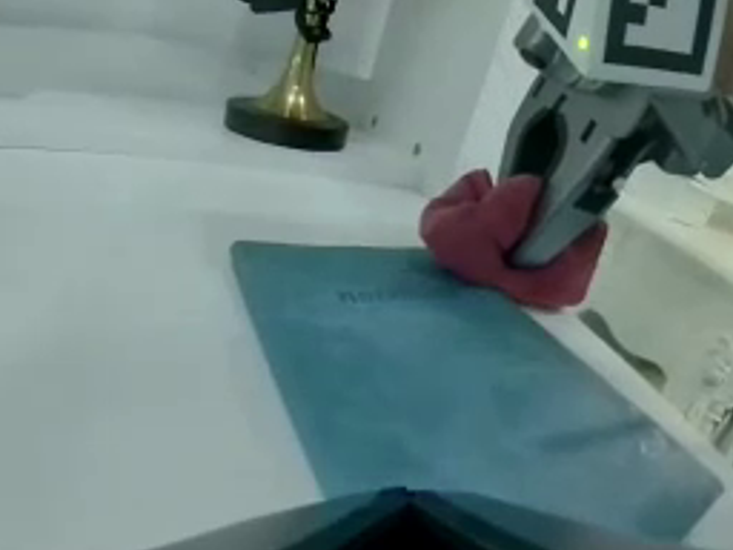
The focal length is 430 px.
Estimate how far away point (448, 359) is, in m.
0.193
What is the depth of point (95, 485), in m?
0.101
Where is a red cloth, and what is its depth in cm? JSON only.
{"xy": [473, 224], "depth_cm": 24.0}
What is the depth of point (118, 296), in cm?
17.2
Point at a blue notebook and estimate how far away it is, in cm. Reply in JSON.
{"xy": [416, 379], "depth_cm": 17.6}
